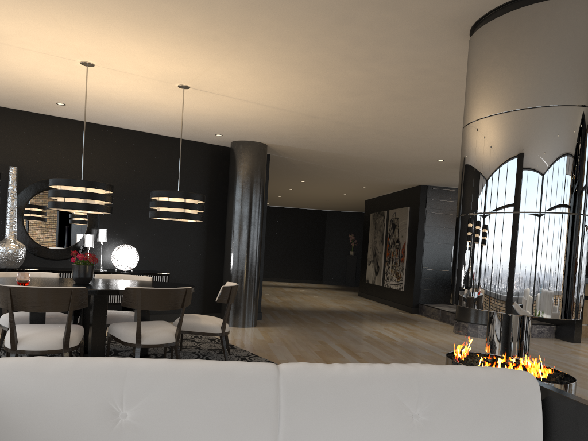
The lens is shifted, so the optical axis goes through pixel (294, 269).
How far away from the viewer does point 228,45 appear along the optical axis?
12.8ft

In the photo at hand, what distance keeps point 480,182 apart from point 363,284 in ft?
36.3

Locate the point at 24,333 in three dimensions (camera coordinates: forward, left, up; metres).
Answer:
(3.89, 2.06, -0.49)

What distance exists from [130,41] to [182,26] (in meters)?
0.59

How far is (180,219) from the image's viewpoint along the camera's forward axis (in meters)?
4.99

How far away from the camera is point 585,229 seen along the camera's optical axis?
2855mm

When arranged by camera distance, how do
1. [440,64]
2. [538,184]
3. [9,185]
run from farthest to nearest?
[9,185] → [440,64] → [538,184]

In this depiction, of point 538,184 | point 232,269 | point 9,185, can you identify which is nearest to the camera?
point 538,184

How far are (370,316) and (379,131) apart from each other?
4.36m

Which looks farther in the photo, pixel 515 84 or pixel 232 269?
pixel 232 269

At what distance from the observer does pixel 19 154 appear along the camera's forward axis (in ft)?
21.0

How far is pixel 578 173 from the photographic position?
2.81 meters

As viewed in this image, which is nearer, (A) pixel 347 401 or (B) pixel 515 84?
(A) pixel 347 401

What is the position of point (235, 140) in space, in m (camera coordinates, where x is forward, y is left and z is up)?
(7.40, 0.85, 1.88)

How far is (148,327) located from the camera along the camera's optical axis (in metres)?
4.46

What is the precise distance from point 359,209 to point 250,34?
46.0 feet

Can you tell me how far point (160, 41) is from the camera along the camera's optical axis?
3.92 m

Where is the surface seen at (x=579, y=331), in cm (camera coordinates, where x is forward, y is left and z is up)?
(798, -449, -98)

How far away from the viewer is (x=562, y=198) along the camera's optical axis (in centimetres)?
282

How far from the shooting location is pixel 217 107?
5704 mm

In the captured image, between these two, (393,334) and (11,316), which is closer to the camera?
(11,316)

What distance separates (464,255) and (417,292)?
25.3ft

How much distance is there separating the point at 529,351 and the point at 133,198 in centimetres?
568
